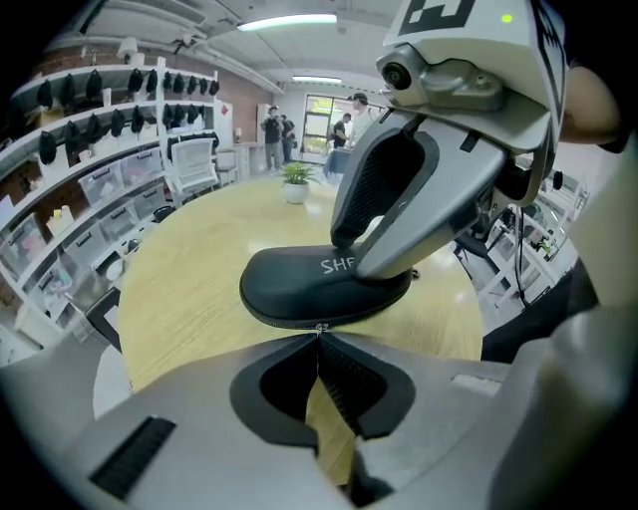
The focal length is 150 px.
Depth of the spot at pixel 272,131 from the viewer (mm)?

3543 mm.

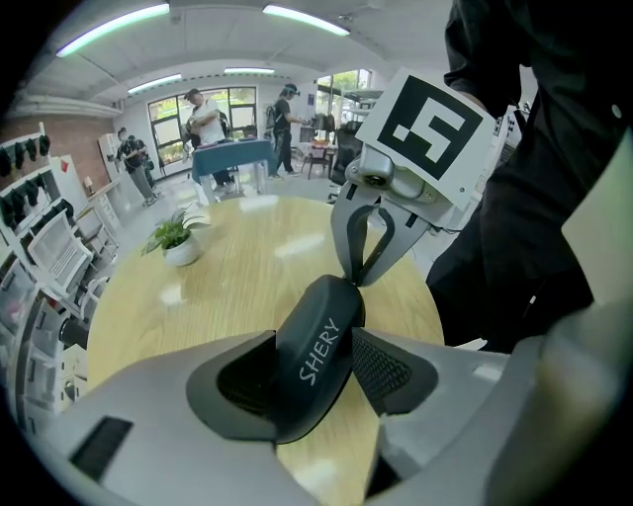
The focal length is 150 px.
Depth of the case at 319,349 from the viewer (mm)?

94 mm.

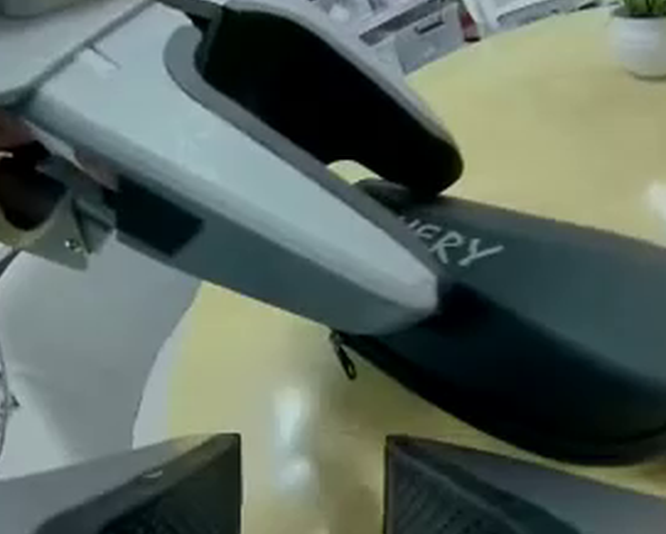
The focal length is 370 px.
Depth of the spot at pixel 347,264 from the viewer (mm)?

99 mm.

